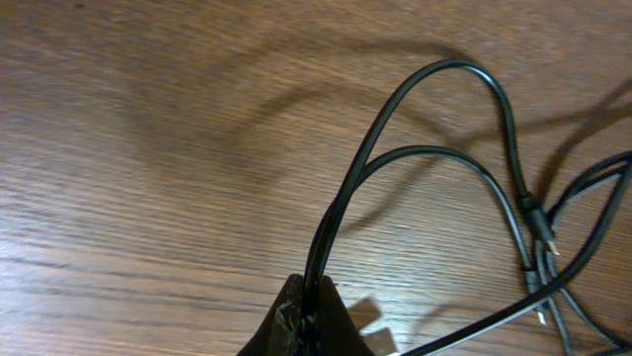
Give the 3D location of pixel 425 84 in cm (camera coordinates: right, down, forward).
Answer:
(4.0, -3.5, 12.0)

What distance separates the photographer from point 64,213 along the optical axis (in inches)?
4.43

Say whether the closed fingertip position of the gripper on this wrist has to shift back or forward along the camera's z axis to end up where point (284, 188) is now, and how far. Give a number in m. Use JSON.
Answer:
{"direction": "forward", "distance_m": 0.027}

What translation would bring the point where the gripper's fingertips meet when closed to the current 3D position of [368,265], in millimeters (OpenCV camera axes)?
(23, 3, 40)

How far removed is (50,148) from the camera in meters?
0.11

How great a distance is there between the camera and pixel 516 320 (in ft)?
0.51

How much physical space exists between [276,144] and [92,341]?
0.11 m

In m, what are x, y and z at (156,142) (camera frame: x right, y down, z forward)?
(-0.056, -0.012, 0.111)

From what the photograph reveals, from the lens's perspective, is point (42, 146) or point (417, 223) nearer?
point (42, 146)

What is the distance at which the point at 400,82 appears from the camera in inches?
4.66

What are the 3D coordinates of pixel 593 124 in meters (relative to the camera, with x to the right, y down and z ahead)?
(0.117, -0.023, 0.134)

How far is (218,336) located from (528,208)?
14.3cm

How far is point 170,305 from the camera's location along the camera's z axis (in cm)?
12.7

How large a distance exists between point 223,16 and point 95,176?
7.0cm

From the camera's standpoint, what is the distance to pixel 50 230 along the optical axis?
4.46 inches

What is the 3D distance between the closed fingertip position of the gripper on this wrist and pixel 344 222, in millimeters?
39

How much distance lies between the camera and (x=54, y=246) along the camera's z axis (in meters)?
0.12

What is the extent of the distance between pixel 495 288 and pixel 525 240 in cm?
2.6

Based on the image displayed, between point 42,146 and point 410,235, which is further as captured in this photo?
point 410,235

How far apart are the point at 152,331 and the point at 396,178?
11.6 cm

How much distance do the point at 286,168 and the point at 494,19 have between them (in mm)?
95

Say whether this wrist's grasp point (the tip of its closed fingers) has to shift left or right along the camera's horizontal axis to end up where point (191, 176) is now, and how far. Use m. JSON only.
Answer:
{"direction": "left", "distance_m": 0.044}

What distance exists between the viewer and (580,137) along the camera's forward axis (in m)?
0.14

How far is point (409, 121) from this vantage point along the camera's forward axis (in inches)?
4.82
